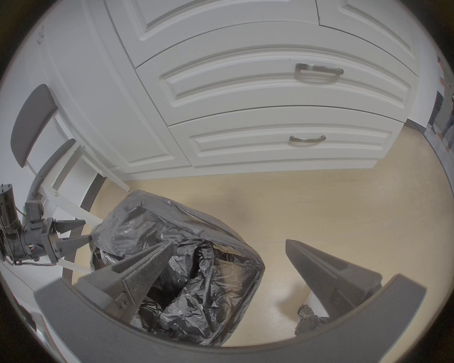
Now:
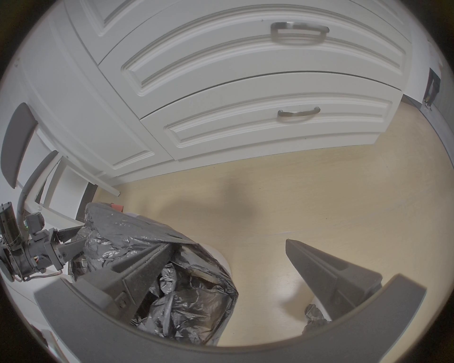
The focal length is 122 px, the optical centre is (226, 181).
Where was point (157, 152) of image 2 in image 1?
[177, 157]
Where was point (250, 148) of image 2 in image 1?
[261, 164]
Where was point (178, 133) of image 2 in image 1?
[201, 143]
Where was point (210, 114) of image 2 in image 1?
[232, 132]
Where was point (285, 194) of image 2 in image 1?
[288, 207]
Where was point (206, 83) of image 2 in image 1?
[234, 106]
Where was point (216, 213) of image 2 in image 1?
[225, 218]
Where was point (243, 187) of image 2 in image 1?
[251, 197]
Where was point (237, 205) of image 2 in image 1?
[244, 213]
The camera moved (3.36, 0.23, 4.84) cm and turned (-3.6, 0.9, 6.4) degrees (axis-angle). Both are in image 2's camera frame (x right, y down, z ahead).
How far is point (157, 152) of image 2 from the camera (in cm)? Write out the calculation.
Match in image 1: (177, 157)
Lens distortion: too large to triangulate
Estimated depth ≈ 38.0 cm
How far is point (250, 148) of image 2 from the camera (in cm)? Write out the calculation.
Match in image 1: (261, 164)
Lens distortion: small
Without the rotation = (261, 164) rotated by (3.6, -0.9, -6.4) degrees = (257, 152)
Parallax in x = 257 − 250 = 7 px, too small to triangulate
Estimated depth ≈ 37.7 cm
